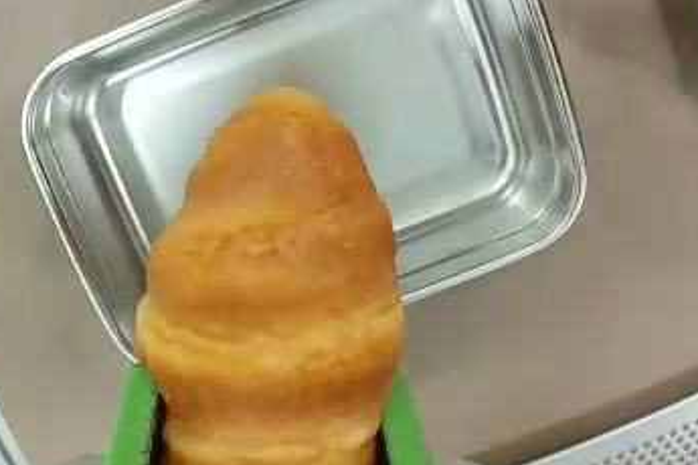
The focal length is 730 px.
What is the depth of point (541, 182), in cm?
27.4
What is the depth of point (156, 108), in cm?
29.4
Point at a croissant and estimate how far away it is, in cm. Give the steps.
Pixel: (268, 316)
Edge pixels: (150, 375), (393, 375)
Size in pixels = 393 - 150 = 243 px
Physical size ≈ 4.1 cm
Depth = focal length · physical size / size in pixels = 730 · 4.1 / 243 = 12.3 cm
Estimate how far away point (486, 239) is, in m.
0.27
